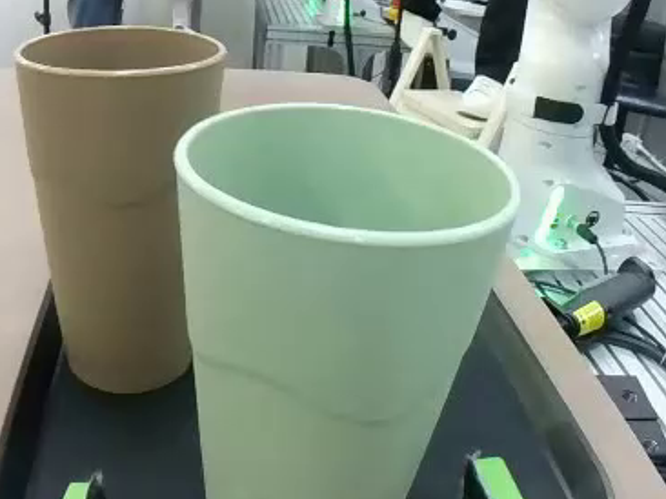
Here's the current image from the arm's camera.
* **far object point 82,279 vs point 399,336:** point 82,279
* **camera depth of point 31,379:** 26.8 cm
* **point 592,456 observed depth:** 27.1 cm
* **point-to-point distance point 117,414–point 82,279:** 6.6 cm
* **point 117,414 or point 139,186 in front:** point 139,186
